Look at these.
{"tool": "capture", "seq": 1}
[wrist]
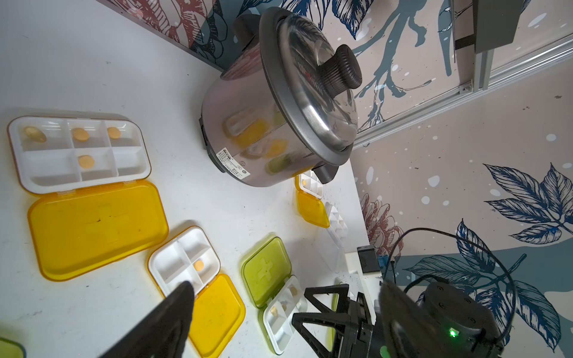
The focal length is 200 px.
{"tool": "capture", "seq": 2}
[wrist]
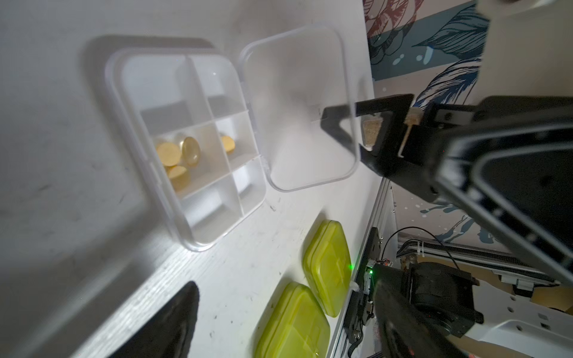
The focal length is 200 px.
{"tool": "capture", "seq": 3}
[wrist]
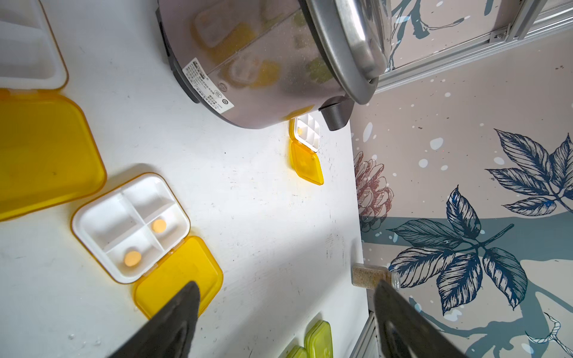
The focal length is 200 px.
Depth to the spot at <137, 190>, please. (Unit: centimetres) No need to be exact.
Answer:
The camera is 17 centimeters from the spot at <137, 190>.
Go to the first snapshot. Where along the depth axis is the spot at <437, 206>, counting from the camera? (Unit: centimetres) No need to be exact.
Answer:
The depth is 62 centimeters.
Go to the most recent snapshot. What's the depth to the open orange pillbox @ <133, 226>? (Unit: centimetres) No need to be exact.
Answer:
17 centimeters or so.
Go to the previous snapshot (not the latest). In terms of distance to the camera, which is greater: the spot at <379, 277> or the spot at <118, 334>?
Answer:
The more distant is the spot at <379, 277>.
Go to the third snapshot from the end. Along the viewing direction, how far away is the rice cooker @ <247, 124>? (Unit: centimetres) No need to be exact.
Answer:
Maybe 24 centimeters.
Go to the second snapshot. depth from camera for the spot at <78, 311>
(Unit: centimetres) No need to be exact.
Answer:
Roughly 8 centimeters from the viewpoint.
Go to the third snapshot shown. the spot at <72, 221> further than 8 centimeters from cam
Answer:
yes
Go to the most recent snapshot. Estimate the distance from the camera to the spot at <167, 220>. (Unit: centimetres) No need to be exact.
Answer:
The spot at <167, 220> sits about 19 centimeters away.
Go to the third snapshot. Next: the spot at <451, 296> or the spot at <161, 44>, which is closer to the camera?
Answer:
The nearer one is the spot at <161, 44>.
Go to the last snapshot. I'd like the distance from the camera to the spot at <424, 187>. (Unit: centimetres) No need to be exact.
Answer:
Maybe 60 centimeters.
